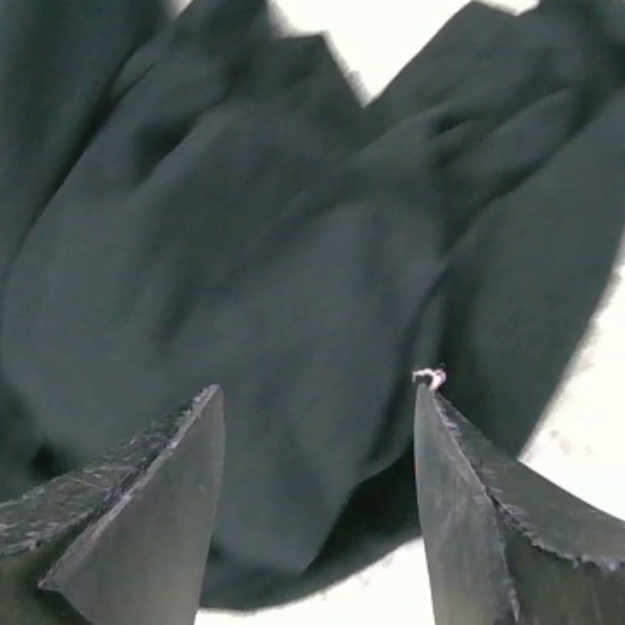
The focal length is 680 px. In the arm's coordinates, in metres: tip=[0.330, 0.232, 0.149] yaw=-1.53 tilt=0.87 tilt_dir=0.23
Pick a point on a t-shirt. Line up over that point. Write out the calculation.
T-shirt: pixel (224, 238)
Going straight down, the gripper lands at: (371, 372)
Gap right in the image ≈ -0.048 m
Gap up in the image ≈ 0.043 m
Image right, in the arm's axes = (cos(yaw), sin(yaw)) = (cos(-1.53), sin(-1.53)) = (0.041, -0.999)
Image up, in the arm's axes = (-sin(yaw), cos(yaw)) = (0.999, 0.041)
Move = gap right * image right + gap up * image up = -0.048 * (0.041, -0.999) + 0.043 * (0.999, 0.041) = (0.041, 0.050) m
Target = tip + move = (0.330, 0.232) + (0.041, 0.050) = (0.371, 0.282) m
Length of the move = sqrt(0.041^2 + 0.050^2) = 0.065 m
Already lined up (within 0.02 m)? 0.065 >= 0.02, so no
